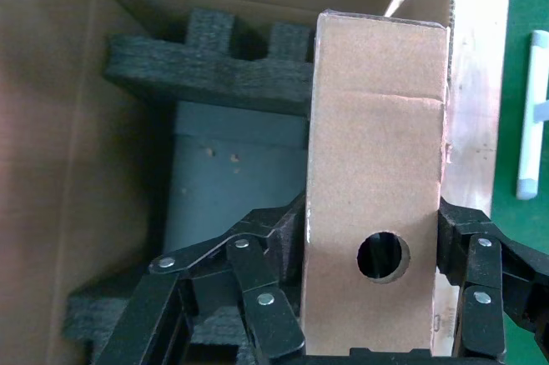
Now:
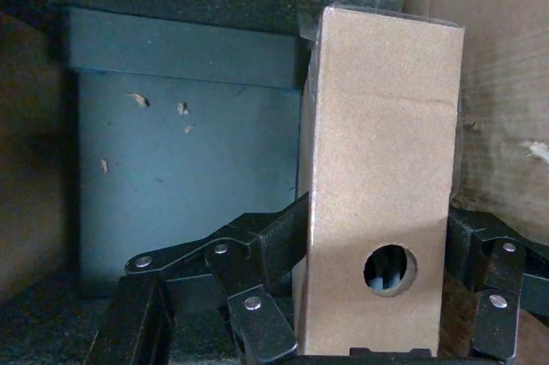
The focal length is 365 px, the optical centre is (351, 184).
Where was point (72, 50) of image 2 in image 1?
[176, 123]
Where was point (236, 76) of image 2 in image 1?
[268, 139]
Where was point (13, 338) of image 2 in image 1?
[131, 287]
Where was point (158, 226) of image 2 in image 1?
[212, 232]
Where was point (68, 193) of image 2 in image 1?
[161, 208]
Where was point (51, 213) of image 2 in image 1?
[151, 219]
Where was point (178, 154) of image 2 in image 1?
[229, 186]
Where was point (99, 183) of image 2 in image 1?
[180, 202]
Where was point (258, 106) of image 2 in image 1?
[281, 158]
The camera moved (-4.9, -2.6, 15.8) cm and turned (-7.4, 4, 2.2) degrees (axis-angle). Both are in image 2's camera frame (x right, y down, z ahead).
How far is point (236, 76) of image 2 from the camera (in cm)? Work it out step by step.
Same point in image 1: (268, 139)
Lens distortion: small
Corrected for the turn = (268, 139) rotated by (7.4, -4, -2.2) degrees = (236, 93)
Disparity in y = 93 - 76 = 17 px
Pixels from centre = 93 - 184 = -91 px
Depth = (focal length * move down - pixels from centre * move ahead) / disparity = (365 * (-2.6) - (-91) * 15.8) / 17 = (-949 - (-1437.8)) / 17 = 488.8 / 17 = 28.8 cm
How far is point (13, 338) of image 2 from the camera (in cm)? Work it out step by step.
Same point in image 1: (131, 287)
Lens distortion: small
Corrected for the turn = (131, 287) rotated by (7.4, -4, -2.2) degrees = (105, 250)
Disparity in x = 105 - 13 = 92 px
Pixels from centre = 105 - 351 = -246 px
Depth = (focal length * move right - pixels from centre * move ahead) / disparity = (365 * (-4.9) - (-246) * 15.8) / 92 = (-1788.5 - (-3886.8)) / 92 = 2098.3 / 92 = 22.8 cm
